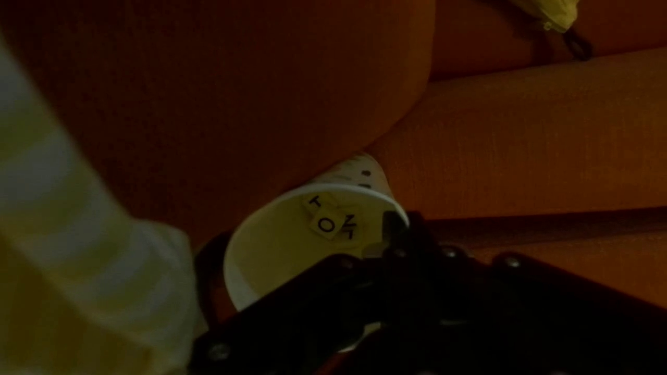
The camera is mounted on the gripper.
camera-to-point at (454, 220) distance ... 30cm
the point at (189, 118) camera depth ... 10cm
the point at (555, 24) distance from viewpoint ... 36cm
the point at (204, 23) to the point at (222, 195) straight line ... 5cm
the point at (208, 138) depth (from camera) ... 10cm
